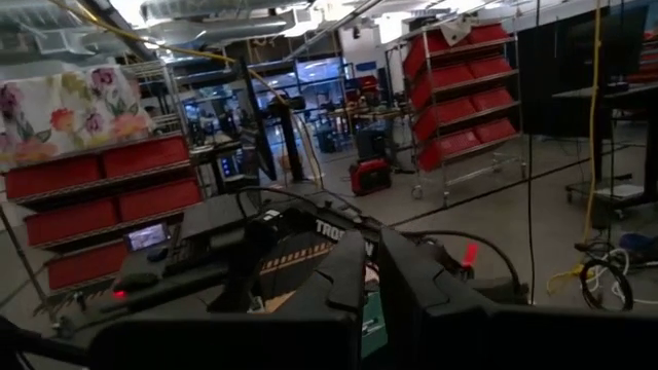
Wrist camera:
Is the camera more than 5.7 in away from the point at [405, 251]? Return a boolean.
False
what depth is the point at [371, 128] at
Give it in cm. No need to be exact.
Estimated at 476 cm.
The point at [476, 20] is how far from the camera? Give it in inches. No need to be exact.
I'd estimate 131 in.
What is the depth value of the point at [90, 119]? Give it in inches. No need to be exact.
Approximately 85 in.
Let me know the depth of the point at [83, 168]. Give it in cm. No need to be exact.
Estimated at 226 cm.
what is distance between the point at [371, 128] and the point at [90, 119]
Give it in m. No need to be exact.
Best guess: 3.38 m.
